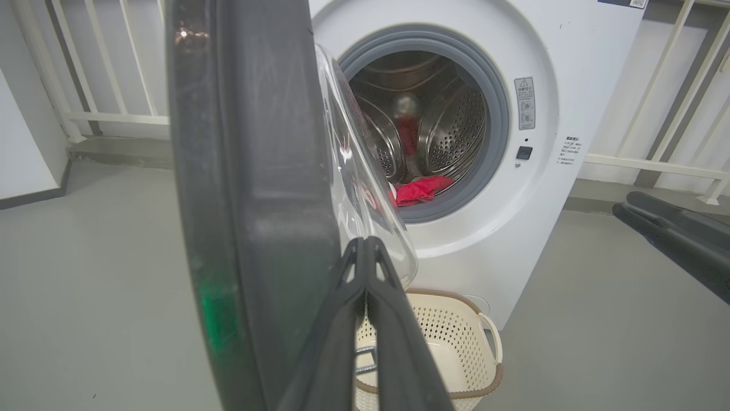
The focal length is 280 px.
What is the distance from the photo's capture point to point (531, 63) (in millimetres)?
414

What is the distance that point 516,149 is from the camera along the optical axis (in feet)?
1.596

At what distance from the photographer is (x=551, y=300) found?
83.8 cm

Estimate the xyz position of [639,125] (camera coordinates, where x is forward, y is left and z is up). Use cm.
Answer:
(131.7, -135.9, 48.2)

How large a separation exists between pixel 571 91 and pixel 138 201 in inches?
62.10

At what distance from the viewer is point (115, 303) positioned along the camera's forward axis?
0.746 m

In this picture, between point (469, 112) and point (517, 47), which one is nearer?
point (517, 47)

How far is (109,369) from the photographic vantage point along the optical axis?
1.933ft

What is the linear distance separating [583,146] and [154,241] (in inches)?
49.87

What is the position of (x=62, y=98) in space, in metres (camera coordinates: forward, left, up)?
(1.416, 1.667, 0.680)

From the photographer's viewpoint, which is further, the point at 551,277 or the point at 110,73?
the point at 110,73

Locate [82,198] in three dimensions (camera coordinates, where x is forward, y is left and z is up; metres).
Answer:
(1.241, 1.329, 0.111)

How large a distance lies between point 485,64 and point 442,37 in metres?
0.079

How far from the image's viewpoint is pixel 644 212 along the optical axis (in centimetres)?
20.7

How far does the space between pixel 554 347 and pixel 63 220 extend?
1.799 meters

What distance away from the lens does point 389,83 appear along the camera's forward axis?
2.565ft

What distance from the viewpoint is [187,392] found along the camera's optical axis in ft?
1.853

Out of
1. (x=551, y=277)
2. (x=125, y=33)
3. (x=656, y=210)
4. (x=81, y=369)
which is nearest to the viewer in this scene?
(x=656, y=210)

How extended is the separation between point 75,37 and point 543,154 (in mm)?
2058

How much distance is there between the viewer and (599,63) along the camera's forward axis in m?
0.390

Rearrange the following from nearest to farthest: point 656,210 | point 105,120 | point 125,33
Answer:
1. point 656,210
2. point 125,33
3. point 105,120

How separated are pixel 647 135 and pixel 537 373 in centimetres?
146.6
